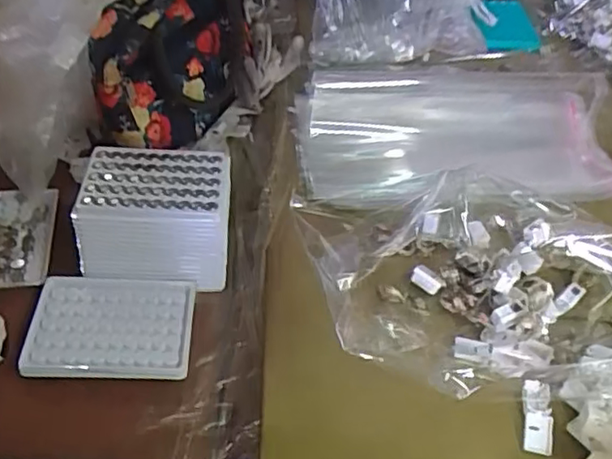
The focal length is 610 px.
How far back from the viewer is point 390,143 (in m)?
0.661

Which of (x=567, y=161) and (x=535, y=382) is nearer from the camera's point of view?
(x=535, y=382)

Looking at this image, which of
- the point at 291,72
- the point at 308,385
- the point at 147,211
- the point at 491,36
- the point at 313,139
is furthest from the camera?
the point at 491,36

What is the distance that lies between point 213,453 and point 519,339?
25.5cm

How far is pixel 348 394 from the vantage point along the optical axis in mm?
449

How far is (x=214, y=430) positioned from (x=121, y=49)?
1.115ft

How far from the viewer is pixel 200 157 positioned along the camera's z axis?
56.2 centimetres

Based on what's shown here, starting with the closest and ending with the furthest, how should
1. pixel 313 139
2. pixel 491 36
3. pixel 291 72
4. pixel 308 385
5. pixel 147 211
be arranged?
pixel 308 385 → pixel 147 211 → pixel 313 139 → pixel 291 72 → pixel 491 36

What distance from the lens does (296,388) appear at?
0.460 meters

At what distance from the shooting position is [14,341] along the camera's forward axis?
504mm

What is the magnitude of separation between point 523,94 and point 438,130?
12.0cm

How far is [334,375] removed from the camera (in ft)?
1.516

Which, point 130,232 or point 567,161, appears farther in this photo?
point 567,161

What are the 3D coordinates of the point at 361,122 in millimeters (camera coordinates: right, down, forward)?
(60, -118, 672)

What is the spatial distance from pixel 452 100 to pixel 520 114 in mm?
79

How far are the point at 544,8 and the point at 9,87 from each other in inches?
30.45

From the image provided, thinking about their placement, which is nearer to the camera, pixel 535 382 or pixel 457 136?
pixel 535 382

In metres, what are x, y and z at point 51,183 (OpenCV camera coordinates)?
(-0.271, -0.049, 0.646)

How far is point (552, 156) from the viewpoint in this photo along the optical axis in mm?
670

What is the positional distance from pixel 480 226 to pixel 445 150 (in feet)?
0.414

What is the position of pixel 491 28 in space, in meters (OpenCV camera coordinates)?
(0.252, -0.272, 0.837)

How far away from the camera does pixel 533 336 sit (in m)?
0.489

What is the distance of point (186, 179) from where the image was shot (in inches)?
21.56
